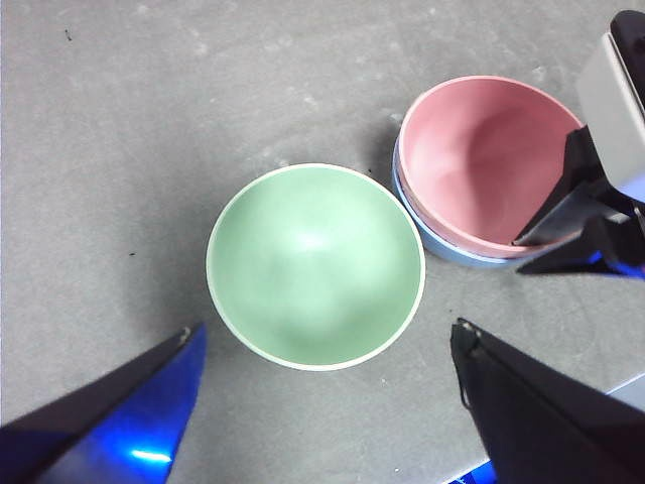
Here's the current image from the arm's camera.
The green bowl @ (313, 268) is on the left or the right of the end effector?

left

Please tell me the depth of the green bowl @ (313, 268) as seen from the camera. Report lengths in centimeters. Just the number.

39.5

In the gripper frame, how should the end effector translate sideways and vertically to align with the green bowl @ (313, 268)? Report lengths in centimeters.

left by 1.4 and down by 8.8

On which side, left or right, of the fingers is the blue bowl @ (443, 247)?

right

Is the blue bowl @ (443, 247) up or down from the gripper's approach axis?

down

